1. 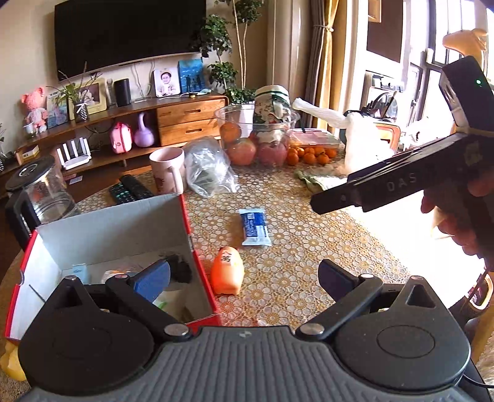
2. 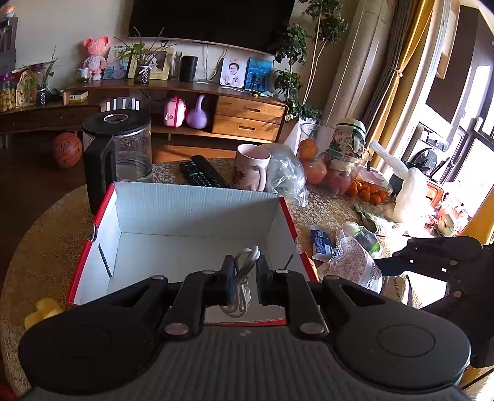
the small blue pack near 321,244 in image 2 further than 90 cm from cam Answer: no
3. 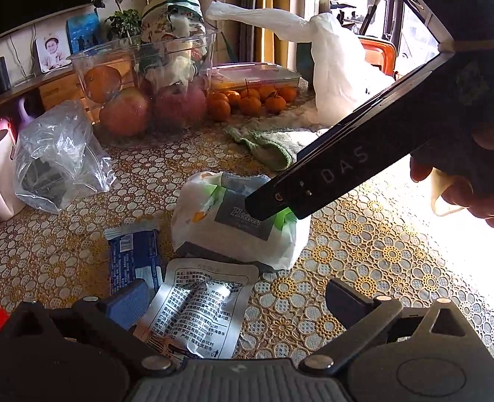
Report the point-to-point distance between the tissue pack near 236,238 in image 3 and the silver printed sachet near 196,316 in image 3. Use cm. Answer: 7.4
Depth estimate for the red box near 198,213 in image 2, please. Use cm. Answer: 37.9
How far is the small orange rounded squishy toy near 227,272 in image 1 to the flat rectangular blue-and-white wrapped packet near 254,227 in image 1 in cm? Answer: 13.5
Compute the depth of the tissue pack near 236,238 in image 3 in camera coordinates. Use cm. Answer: 21.7
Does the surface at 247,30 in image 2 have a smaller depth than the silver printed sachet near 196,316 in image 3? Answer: no
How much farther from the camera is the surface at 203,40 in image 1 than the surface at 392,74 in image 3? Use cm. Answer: 81.6
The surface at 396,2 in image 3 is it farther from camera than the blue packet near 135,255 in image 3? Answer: yes
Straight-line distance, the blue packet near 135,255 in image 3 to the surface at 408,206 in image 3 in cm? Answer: 28.8
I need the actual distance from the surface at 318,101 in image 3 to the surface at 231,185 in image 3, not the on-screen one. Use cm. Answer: 27.6
